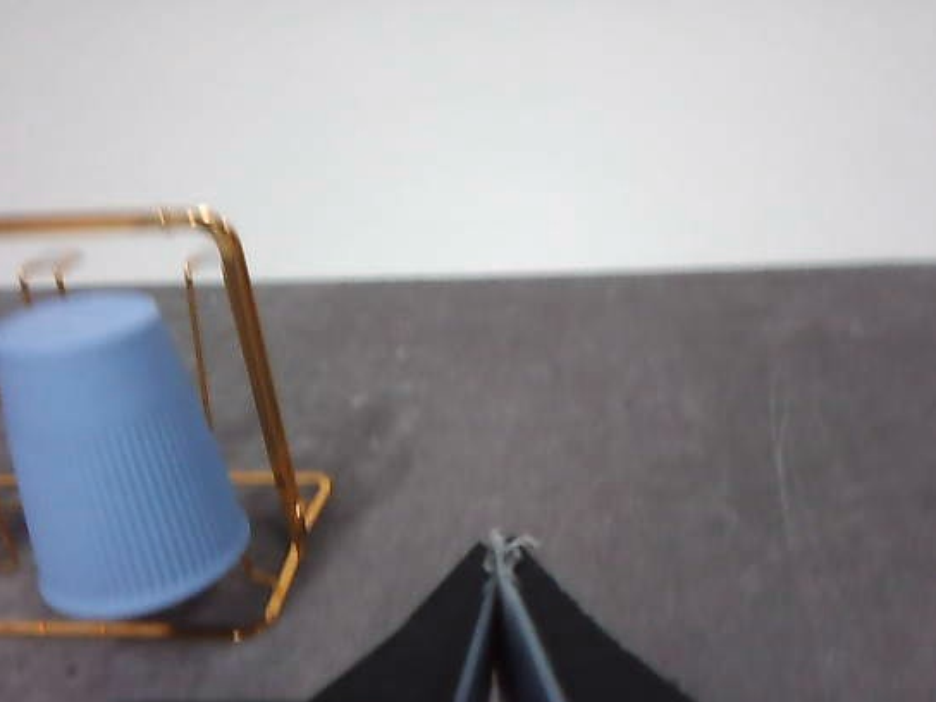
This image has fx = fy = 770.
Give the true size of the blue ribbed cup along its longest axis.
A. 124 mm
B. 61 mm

A. 124 mm

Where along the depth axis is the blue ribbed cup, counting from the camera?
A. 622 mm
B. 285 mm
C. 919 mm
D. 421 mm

B. 285 mm

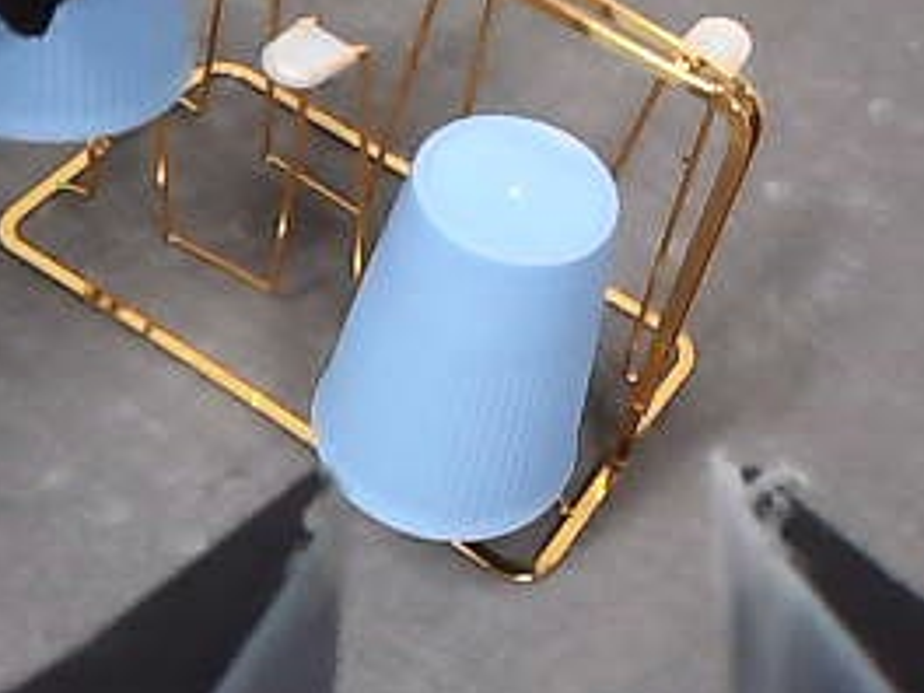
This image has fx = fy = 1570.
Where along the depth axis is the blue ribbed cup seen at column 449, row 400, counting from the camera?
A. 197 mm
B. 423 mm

B. 423 mm

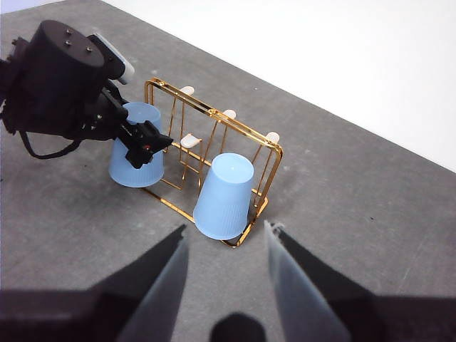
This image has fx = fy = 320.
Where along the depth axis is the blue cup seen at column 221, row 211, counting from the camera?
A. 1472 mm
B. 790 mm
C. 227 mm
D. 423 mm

D. 423 mm

